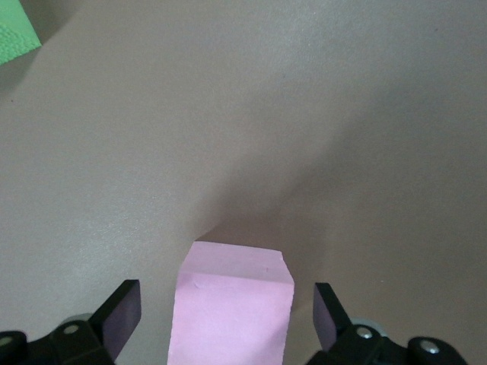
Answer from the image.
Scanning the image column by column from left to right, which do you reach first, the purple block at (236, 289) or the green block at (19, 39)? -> the green block
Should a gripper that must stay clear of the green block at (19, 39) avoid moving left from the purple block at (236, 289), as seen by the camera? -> yes
